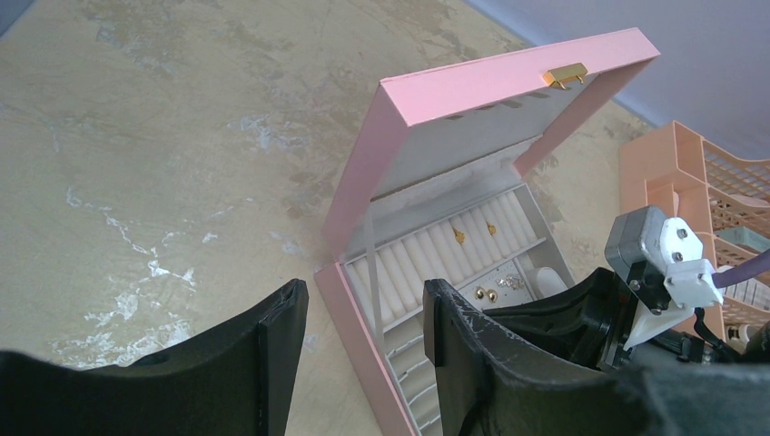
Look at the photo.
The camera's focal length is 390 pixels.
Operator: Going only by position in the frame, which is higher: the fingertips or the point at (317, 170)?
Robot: In the frame, the point at (317, 170) appears higher than the fingertips.
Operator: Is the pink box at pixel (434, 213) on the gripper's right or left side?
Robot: right
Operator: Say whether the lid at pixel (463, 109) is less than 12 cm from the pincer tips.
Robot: Yes
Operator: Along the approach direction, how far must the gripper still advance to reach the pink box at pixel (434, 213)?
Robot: Still 16.7 cm.
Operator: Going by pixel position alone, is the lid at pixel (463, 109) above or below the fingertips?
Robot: The lid at pixel (463, 109) appears above the fingertips in the picture.
